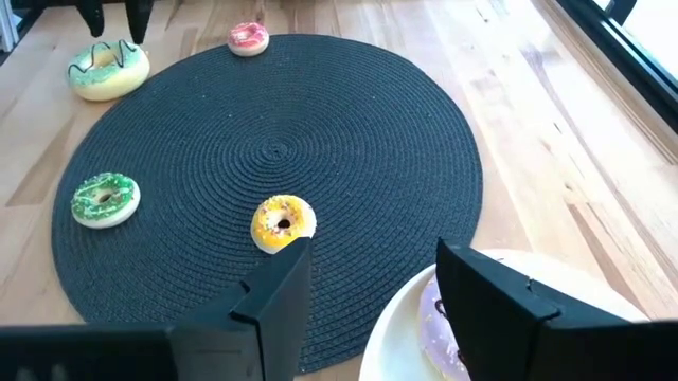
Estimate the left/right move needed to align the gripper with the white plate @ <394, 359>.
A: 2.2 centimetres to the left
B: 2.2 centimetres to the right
B: 2.2 centimetres to the right

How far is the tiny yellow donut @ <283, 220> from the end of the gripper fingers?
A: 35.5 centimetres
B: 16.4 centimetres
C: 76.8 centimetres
B: 16.4 centimetres

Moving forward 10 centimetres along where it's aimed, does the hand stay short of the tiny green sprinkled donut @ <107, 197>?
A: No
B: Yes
B: Yes

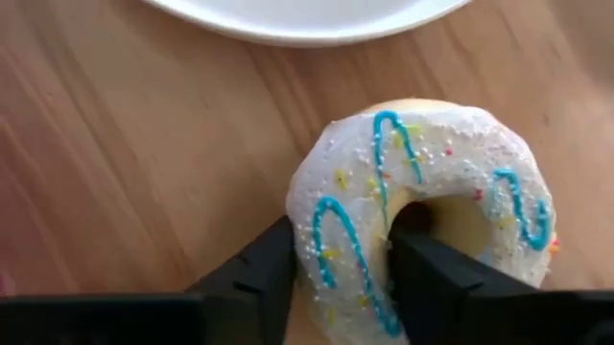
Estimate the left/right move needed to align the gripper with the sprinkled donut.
1.8 centimetres to the right

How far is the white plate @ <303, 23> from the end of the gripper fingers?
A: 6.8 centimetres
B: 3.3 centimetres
A: 6.8 centimetres

